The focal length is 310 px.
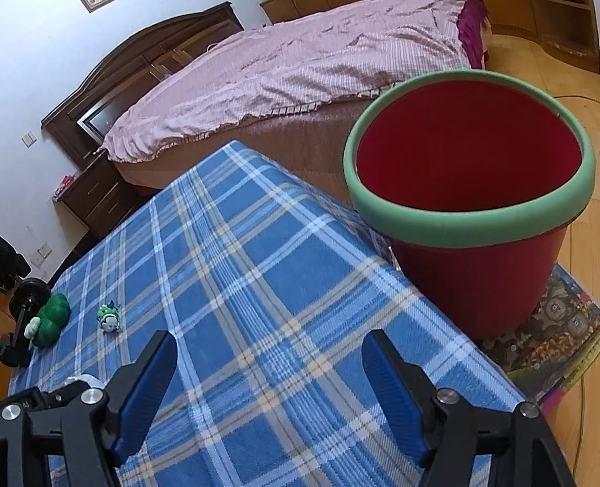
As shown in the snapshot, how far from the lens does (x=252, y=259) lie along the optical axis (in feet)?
0.877

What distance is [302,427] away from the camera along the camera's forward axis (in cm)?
15.3

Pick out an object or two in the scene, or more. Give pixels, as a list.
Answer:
- patterned mat (555, 337)

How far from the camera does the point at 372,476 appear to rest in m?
0.120

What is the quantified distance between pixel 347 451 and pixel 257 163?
342mm

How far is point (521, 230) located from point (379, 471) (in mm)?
154

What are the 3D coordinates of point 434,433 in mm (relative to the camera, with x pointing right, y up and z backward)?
(37, -49, -65)

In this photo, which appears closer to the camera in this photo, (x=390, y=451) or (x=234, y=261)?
(x=390, y=451)

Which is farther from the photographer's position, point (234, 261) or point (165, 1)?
point (165, 1)

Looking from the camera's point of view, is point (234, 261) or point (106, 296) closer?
point (234, 261)

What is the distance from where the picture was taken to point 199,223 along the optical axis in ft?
1.151

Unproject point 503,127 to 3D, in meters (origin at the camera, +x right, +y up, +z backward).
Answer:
(0.240, 0.135, -0.287)

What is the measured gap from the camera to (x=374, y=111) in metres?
0.313

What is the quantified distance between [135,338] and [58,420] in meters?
0.229

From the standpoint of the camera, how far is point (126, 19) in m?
1.724

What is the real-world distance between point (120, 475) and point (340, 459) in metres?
0.176

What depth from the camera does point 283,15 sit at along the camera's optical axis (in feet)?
8.917

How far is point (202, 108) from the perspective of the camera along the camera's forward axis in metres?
1.067
